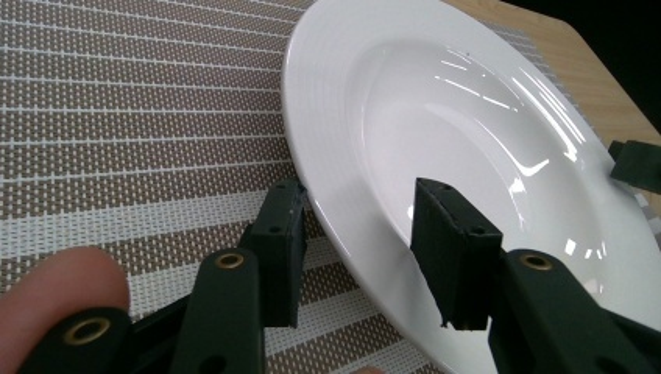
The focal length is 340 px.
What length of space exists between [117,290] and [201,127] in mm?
86

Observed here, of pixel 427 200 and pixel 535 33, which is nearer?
pixel 427 200

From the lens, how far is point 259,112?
0.501 feet

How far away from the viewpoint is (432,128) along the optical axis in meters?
0.192

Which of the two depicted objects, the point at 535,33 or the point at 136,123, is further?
the point at 535,33

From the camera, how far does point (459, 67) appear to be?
201mm

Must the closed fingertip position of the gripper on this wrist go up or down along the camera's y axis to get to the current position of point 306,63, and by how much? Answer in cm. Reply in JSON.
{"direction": "up", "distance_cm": 5.4}

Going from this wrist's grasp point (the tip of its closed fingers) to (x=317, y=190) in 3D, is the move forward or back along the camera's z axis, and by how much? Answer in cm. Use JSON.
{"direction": "back", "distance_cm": 1.8}

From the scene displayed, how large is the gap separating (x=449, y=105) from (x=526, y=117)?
0.051 metres

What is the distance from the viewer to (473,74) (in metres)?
0.204

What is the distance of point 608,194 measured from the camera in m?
0.191

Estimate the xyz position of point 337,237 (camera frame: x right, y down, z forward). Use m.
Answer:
(0.002, 0.015, 0.096)

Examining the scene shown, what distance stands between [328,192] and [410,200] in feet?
0.245

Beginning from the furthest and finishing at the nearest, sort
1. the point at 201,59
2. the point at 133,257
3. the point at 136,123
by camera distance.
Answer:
the point at 201,59 > the point at 136,123 > the point at 133,257

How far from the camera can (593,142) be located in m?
0.203

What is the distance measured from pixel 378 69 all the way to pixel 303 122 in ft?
0.242

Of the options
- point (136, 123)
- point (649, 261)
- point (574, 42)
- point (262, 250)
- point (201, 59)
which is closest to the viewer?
point (262, 250)

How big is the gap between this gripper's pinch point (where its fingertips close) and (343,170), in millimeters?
14

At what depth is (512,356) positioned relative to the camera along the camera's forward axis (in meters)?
0.064

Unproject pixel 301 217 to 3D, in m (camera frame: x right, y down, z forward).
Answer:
(-0.007, 0.008, 0.090)

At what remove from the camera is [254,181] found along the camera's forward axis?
0.443 feet

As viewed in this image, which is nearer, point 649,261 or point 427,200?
point 427,200

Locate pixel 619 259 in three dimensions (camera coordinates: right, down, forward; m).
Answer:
(0.151, 0.038, 0.174)

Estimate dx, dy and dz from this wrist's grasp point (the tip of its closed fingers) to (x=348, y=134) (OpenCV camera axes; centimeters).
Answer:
(-0.3, -2.7, 1.8)

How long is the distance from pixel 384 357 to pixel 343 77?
0.362 ft

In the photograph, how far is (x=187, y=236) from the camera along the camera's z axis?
113mm

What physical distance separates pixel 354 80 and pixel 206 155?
0.072 meters
